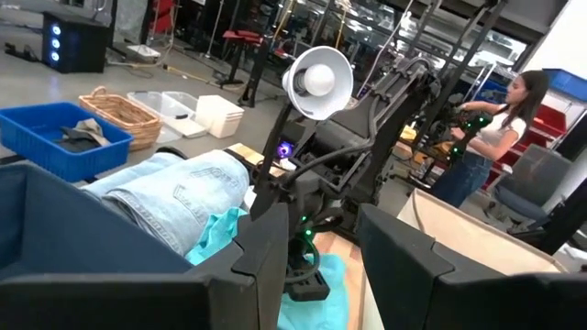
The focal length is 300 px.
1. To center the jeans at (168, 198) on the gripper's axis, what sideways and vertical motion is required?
left by 223 mm and down by 157 mm
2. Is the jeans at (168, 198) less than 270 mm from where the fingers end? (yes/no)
no
